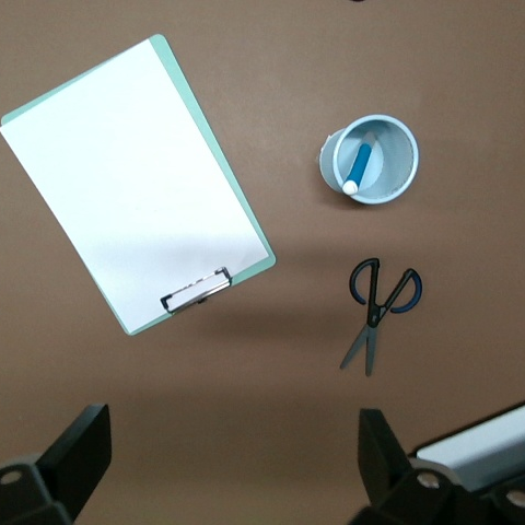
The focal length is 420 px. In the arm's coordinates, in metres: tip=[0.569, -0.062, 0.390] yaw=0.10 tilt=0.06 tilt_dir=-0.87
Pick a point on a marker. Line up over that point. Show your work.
Marker: at (358, 166)
Where the gripper would land: (244, 261)
Gap right in the image ≈ 0.122 m
Gap up in the image ≈ 0.114 m
Image right, in the arm's axes = (cos(yaw), sin(yaw)) = (cos(0.10), sin(0.10)) = (0.995, 0.100)
Image up, in the arm's axes = (-sin(yaw), cos(yaw)) = (-0.100, 0.995)
Move = gap right * image right + gap up * image up = 0.122 * (0.995, 0.100) + 0.114 * (-0.100, 0.995) = (0.110, 0.126) m
Target = tip + move = (0.569, -0.062) + (0.110, 0.126) = (0.679, 0.064) m
Distance to move = sqrt(0.110^2 + 0.126^2) = 0.167 m
Lined up before moving (within 0.02 m)? 0.167 >= 0.02, so no
